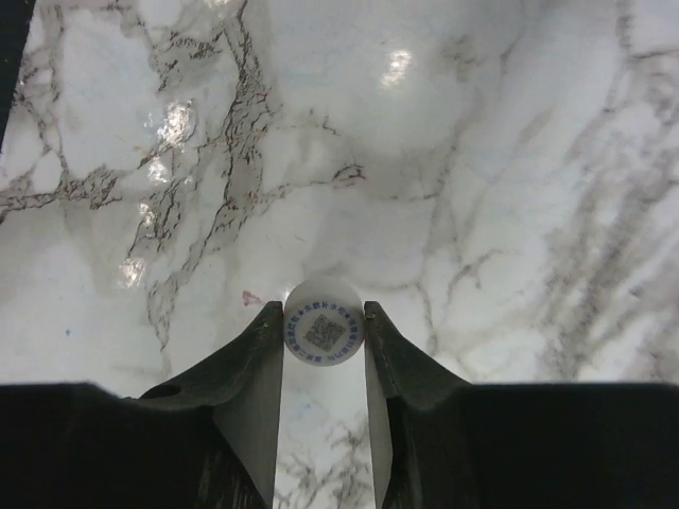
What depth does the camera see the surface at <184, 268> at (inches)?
7.0 in

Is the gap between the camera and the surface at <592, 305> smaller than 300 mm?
Yep

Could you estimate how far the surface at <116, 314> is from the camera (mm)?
182 mm

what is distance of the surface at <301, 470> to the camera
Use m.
0.221 m

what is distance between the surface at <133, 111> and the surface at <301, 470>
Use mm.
190 mm

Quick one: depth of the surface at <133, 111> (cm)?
15.4 cm

